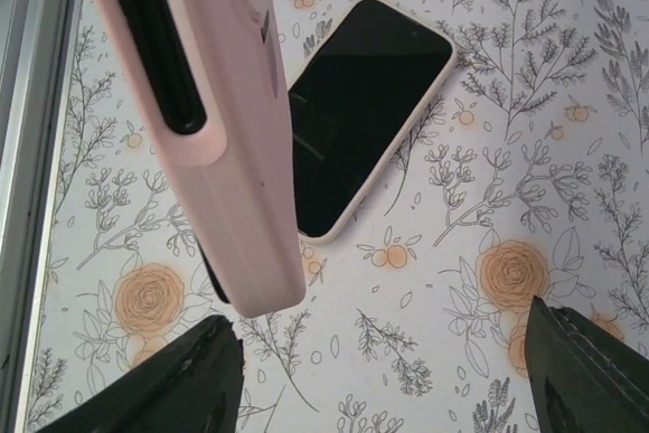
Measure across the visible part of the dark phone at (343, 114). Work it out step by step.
True size ≈ 6.8 cm
Opposite edges: (297, 82), (388, 146)
Size in the image = √((388 - 297)² + (146 - 82)²) = 111 px
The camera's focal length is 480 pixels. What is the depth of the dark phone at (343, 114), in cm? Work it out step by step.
Distance = focal length × true size / size in the image = 480 × 6.8 / 111 = 29.4 cm
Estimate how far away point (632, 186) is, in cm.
27.9
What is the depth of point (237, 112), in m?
0.061
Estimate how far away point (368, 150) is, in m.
0.276
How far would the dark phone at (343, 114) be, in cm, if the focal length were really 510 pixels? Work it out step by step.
Distance = focal length × true size / size in the image = 510 × 6.8 / 111 = 31.2 cm
